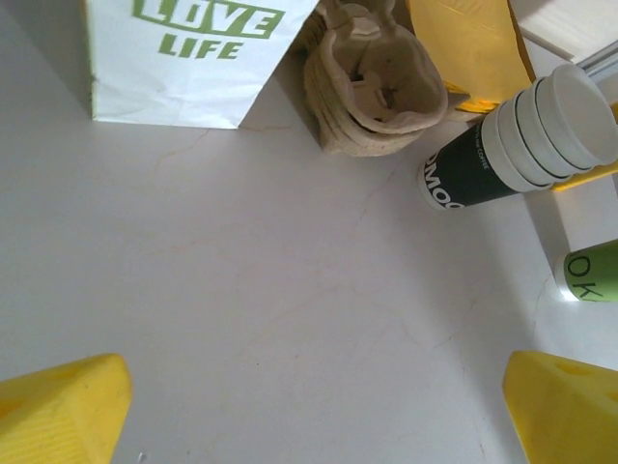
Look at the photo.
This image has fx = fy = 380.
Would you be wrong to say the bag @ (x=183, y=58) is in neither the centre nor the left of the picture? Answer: Yes
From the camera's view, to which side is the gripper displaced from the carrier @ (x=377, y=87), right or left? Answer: Left
